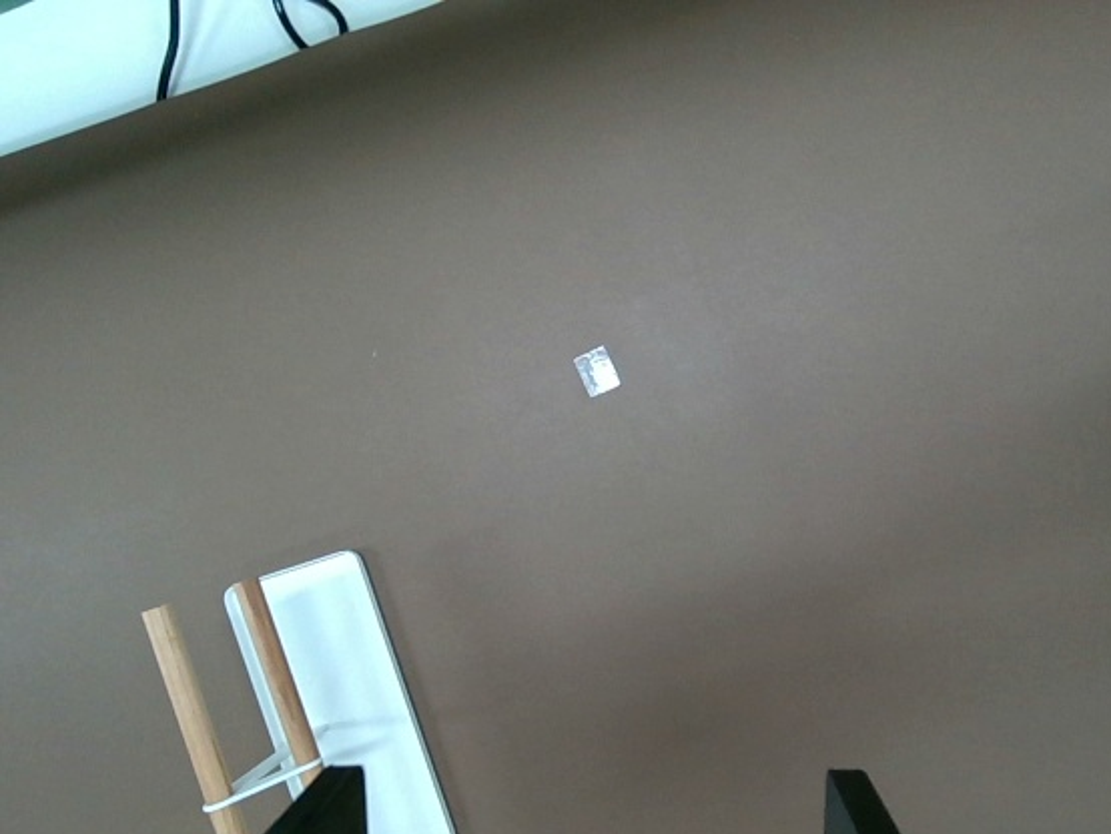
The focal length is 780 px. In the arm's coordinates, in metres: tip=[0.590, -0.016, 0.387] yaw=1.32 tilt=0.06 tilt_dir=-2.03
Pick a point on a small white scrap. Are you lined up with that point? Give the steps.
Small white scrap: at (594, 365)
Spot straight below the gripper: (667, 533)
Gap right in the picture ≈ -0.050 m
Gap up in the picture ≈ 0.122 m
Picture right, in the arm's axes = (cos(yaw), sin(yaw)) = (cos(1.32), sin(1.32)) = (0.248, 0.969)
Picture up, in the arm's axes = (-sin(yaw), cos(yaw)) = (-0.969, 0.248)
Move = gap right × picture right + gap up × picture up = -0.050 × (0.248, 0.969) + 0.122 × (-0.969, 0.248) = (-0.131, -0.018) m
Target = tip + move = (0.590, -0.016) + (-0.131, -0.018) = (0.459, -0.034) m
Length of the move = √((-0.131)² + (-0.018)²) = 0.132 m
Lined up (within 0.02 m)? 0.132 ≥ 0.02, so no
